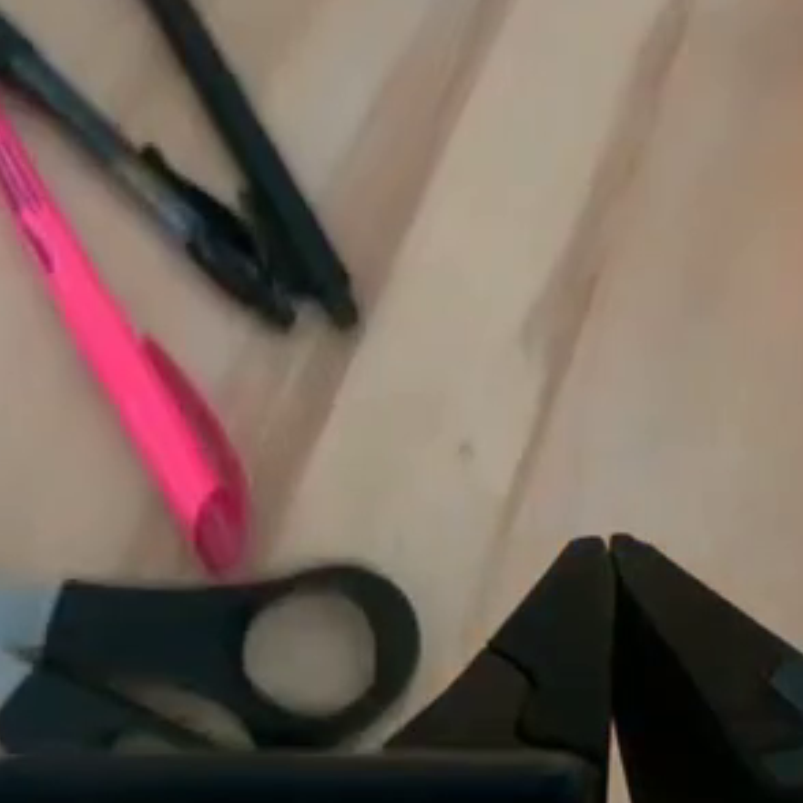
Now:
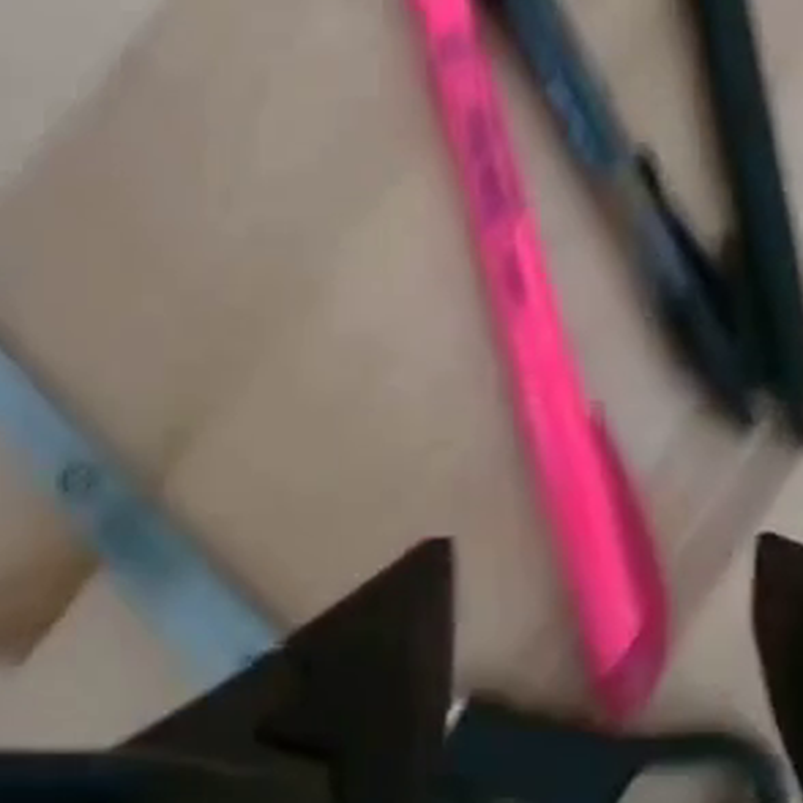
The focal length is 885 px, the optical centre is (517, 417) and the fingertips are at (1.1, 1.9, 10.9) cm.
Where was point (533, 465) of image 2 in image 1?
[100, 387]
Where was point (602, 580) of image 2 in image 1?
[172, 457]
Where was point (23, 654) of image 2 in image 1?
out of view
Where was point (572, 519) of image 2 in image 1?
[136, 418]
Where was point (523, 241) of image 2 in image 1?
[47, 225]
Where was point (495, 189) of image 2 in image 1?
[13, 192]
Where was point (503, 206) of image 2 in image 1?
[23, 202]
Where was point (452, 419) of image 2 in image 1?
[28, 372]
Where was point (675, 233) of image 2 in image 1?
[192, 199]
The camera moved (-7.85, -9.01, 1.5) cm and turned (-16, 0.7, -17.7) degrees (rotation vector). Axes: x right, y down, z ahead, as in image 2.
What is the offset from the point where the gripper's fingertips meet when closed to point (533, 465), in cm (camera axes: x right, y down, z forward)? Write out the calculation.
Match in image 1: (100, 387)
Lens distortion: small
Without the rotation = (100, 387) rotated by (16, -0.7, 17.7) degrees = (127, -8)
Shift in y = -8 − 465 = -473 px
Pixels from centre = -8 − 417 = -425 px
Depth = (focal length × move down − pixels from centre × move ahead) ÷ shift = (885 × (-9.01) − (-425) × 1.5) ÷ (-473) = (-7973.85 − (-637.5)) ÷ (-473) = -7336.35 ÷ (-473) = 15.5 cm
Right of the camera = (x − centre x) × depth ÷ focal length = (533 − 517) × 15.5 ÷ 885 = 0.3 cm
Down from the camera = (y − centre y) × depth ÷ focal length = (465 − 417) × 15.5 ÷ 885 = 0.8 cm
From the fingertips = (right, down, depth) − fingertips = (0.3, 0.8, 15.5) − (1.1, 1.9, 10.9) = (-0.8, -1.1, 4.6) cm
Is that point where the fingertips would close? no
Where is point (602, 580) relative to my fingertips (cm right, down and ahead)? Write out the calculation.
Match in image 1: (172, 457)
Lens distortion: small
Without the rotation = (172, 457) rotated by (16, -0.7, 17.7) degrees = (188, 94)
Shift in y = 94 − 580 = -486 px
Pixels from centre = 94 − 417 = -323 px
Depth = (focal length × move down − pixels from centre × move ahead) ÷ shift = (885 × (-9.01) − (-323) × 1.5) ÷ (-486) = (-7973.85 − (-484.5)) ÷ (-486) = -7489.35 ÷ (-486) = 15.4 cm
Right of the camera = (x − centre x) × depth ÷ focal length = (602 − 517) × 15.4 ÷ 885 = 1.5 cm
Down from the camera = (y − centre y) × depth ÷ focal length = (580 − 417) × 15.4 ÷ 885 = 2.8 cm
From the fingertips = (right, down, depth) − fingertips = (1.5, 2.8, 15.4) − (1.1, 1.9, 10.9) = (0.4, 0.9, 4.5) cm
Is that point where the fingertips would close? no
